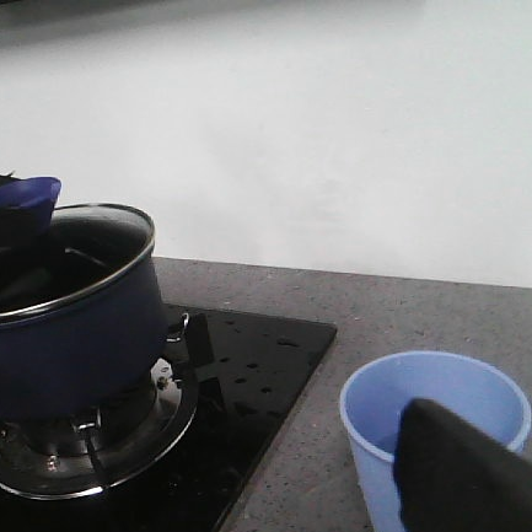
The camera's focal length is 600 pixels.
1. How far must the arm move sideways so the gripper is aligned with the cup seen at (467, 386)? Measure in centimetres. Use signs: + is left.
-14.3
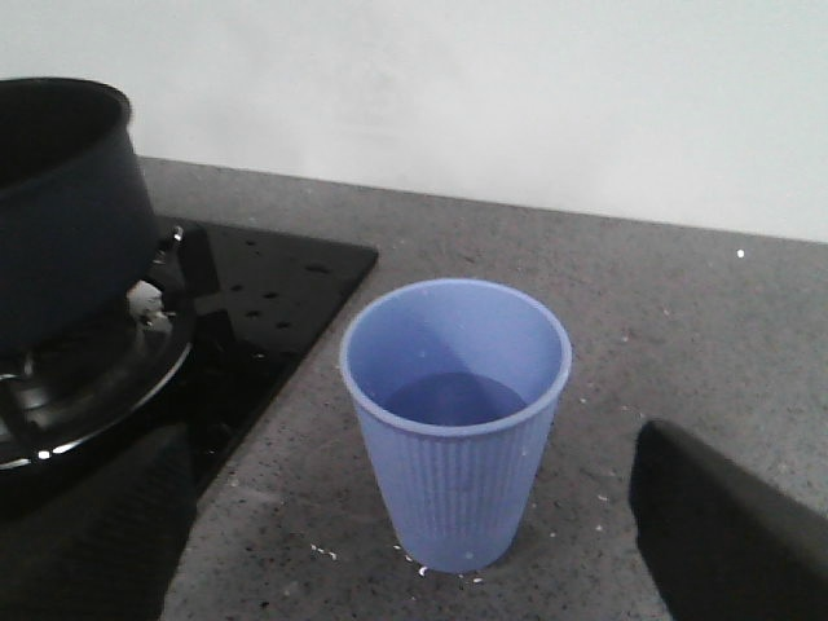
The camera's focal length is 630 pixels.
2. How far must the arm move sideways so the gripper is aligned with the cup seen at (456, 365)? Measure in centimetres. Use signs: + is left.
-1.8
